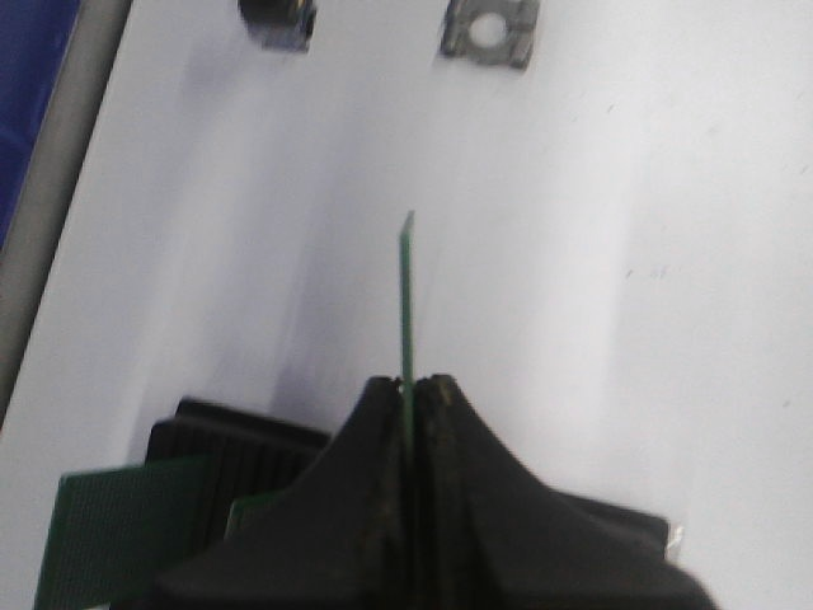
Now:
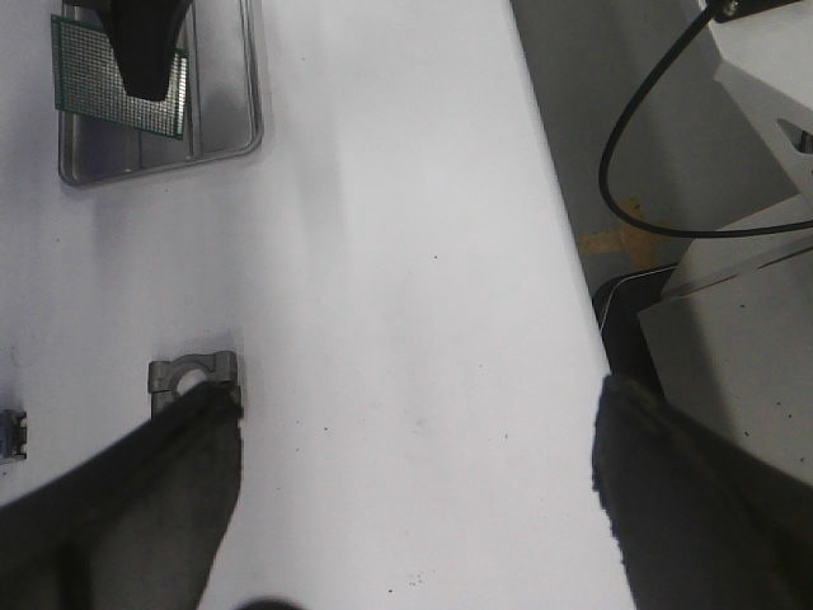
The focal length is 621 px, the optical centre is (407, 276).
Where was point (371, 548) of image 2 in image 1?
[627, 231]
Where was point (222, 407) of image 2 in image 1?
on the gripper
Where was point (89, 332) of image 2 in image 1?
out of view
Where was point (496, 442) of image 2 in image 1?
[796, 174]
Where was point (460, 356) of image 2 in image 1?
[783, 82]
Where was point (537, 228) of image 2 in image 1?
out of view
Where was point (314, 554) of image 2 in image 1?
[566, 220]
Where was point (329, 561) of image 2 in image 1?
[580, 230]
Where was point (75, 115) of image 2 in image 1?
out of view
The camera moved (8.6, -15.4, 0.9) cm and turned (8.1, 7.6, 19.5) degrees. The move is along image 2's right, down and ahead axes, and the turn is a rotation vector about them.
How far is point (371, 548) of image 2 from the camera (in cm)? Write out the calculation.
In image 1: (627, 231)
Lens distortion: small
With the camera's turn undone = (627, 231) rotated by (-8.1, -7.6, -19.5) degrees = (526, 263)
Parallax in y = 263 − 548 = -285 px
Pixels from centre = 263 − 276 = -13 px
Depth = (focal length × move down − pixels from centre × move ahead) ÷ parallax = (621 × (-15.4) − (-13) × 0.9) ÷ (-285) = (-9563.4 − (-11.7)) ÷ (-285) = -9551.7 ÷ (-285) = 33.5 cm
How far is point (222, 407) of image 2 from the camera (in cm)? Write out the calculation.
In image 1: it moves with the camera, so can't triangulate
Depth ≈ 10.4 cm
